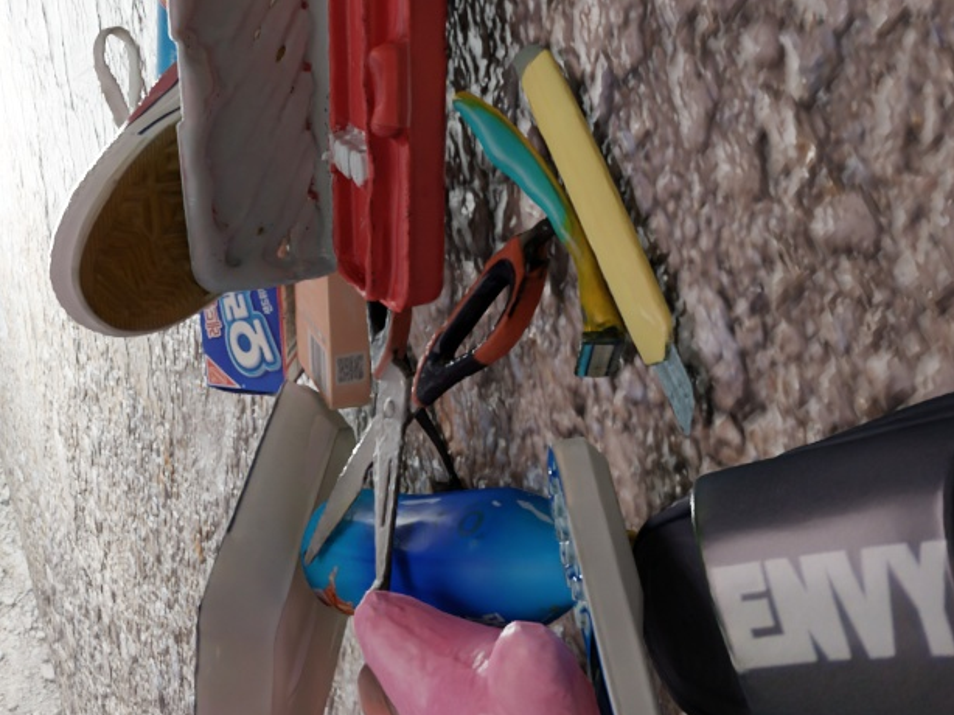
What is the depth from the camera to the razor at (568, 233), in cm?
57.4
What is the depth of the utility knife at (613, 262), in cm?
54.6
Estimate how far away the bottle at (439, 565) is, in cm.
64.7
